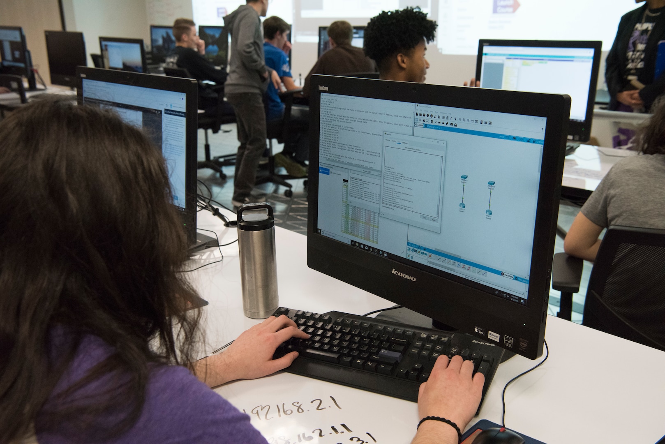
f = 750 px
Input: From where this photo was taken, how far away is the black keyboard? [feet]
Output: ~4ft
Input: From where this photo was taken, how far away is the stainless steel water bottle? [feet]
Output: ~5ft
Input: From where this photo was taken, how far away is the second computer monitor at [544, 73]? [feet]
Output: ~9ft
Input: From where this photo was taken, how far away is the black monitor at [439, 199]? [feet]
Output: ~4ft
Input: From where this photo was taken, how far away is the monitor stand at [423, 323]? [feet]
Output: ~5ft
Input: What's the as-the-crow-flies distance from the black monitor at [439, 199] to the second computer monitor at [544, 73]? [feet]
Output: ~5ft
